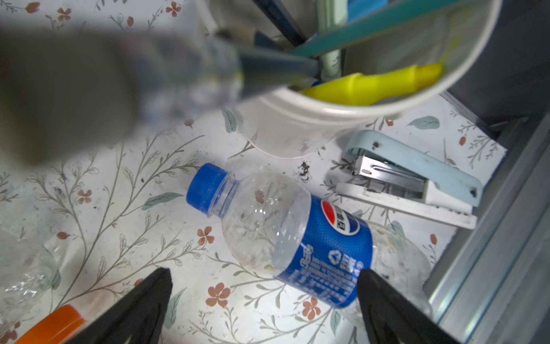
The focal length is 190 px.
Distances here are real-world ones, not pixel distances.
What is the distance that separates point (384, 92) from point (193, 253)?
0.543ft

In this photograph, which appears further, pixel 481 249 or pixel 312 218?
pixel 481 249

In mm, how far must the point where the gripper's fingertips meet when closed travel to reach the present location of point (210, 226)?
82

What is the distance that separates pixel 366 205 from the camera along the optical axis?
0.553 ft

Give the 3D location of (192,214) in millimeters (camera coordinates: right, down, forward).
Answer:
(-61, 37, 163)

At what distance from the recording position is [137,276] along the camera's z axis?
0.157 m

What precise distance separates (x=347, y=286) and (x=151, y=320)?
0.094m

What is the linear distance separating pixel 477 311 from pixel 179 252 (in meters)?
0.260

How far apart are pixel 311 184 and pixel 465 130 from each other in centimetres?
15.4

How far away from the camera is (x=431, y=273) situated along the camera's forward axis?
168mm

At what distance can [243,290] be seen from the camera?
0.527ft

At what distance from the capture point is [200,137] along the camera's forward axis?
0.548ft

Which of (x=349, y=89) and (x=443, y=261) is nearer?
(x=349, y=89)

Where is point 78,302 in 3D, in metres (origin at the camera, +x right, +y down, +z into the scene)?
(-0.149, 0.101, 0.154)

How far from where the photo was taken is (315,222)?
0.107 meters

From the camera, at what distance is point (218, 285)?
0.160 metres

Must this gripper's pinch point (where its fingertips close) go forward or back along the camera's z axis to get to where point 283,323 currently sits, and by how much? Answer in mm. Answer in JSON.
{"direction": "forward", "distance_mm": 66}

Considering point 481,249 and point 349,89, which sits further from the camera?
point 481,249

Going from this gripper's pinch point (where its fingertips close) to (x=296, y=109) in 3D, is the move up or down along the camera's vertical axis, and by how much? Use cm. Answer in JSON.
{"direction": "up", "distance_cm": 7.0}

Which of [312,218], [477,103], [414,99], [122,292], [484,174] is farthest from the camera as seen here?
[477,103]

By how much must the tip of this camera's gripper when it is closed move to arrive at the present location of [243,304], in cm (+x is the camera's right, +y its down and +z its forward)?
(-1.7, 5.6, 6.5)

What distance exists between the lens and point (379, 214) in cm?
16.9

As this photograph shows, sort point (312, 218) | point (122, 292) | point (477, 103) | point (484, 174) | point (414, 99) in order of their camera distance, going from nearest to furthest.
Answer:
point (414, 99) < point (312, 218) < point (122, 292) < point (484, 174) < point (477, 103)

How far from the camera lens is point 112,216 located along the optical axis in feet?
0.525

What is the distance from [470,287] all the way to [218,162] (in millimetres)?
243

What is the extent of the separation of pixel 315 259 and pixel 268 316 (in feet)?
0.306

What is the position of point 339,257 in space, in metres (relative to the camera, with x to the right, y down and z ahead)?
(0.040, 0.045, 0.104)
